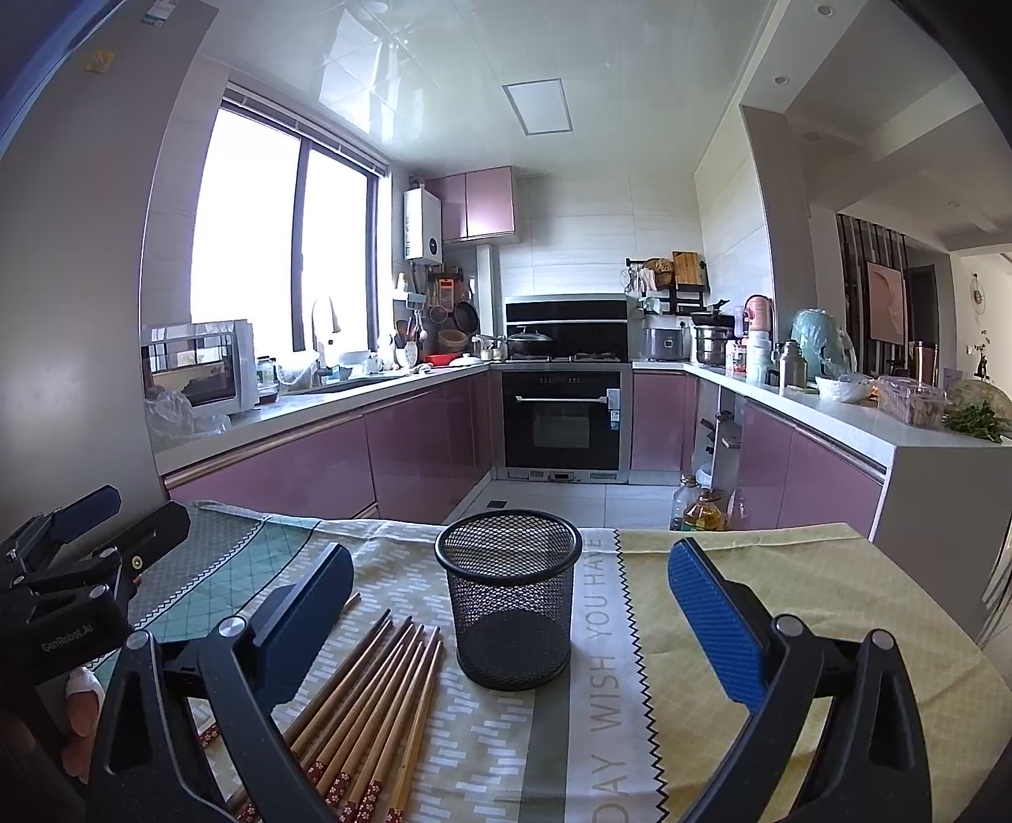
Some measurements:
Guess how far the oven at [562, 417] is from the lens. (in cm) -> 247.4
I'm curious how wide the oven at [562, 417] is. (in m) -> 0.836
